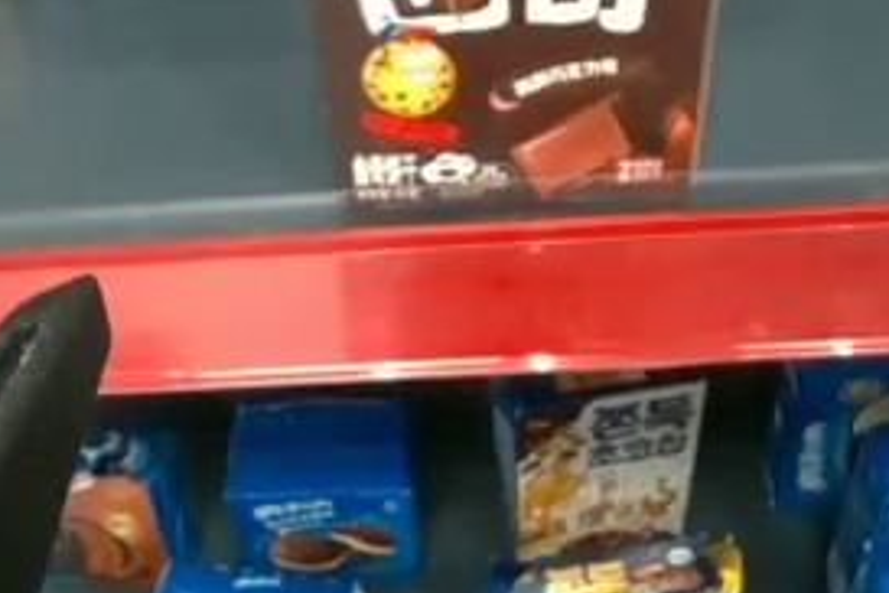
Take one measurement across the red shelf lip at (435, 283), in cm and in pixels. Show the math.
Actual span ≈ 4.0 cm
Opposite edges: (432, 227), (440, 377)
Apparent span = √((440 - 432)² + (377 - 227)²) = 150 px
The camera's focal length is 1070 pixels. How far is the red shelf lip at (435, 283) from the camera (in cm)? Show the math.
Depth = focal length × actual span / apparent span = 1070 × 4.0 / 150 = 28.5 cm
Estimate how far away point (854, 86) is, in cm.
29.4
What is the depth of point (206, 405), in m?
0.669
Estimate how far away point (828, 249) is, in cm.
26.9
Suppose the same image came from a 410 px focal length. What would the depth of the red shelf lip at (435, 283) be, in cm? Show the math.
Depth = focal length × actual span / apparent span = 410 × 4.0 / 150 = 10.9 cm
